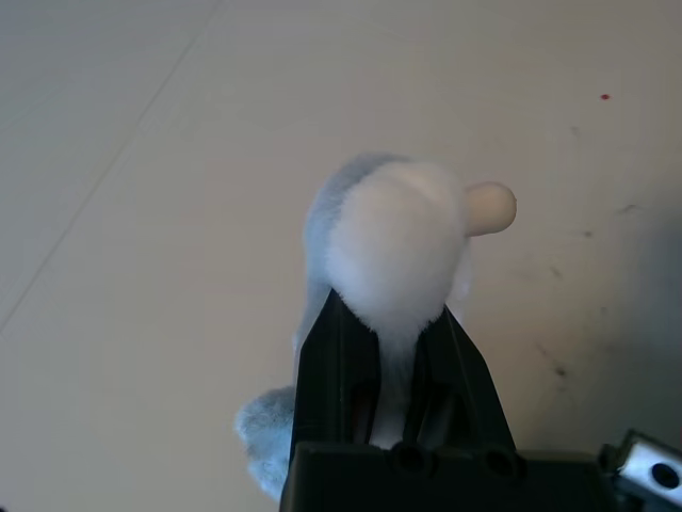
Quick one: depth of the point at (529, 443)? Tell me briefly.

Depth: 178 millimetres.

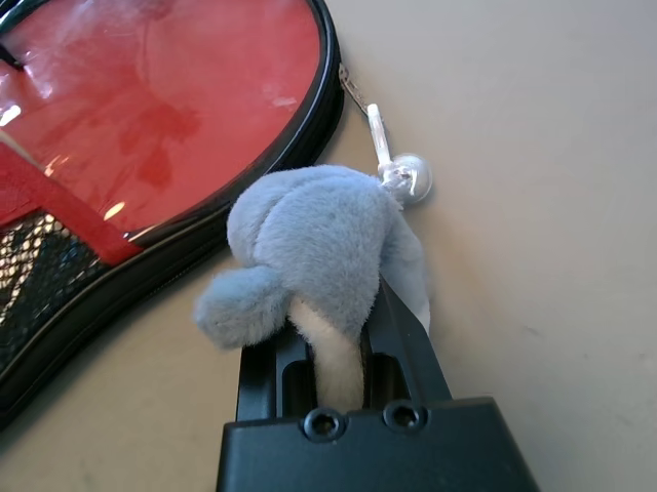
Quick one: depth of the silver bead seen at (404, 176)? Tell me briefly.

Depth: 178 millimetres.

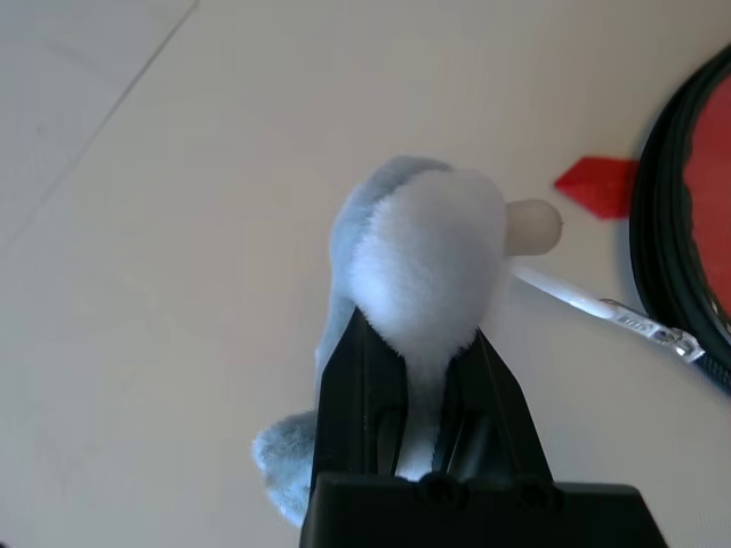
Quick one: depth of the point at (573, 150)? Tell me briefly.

Depth: 187 millimetres.

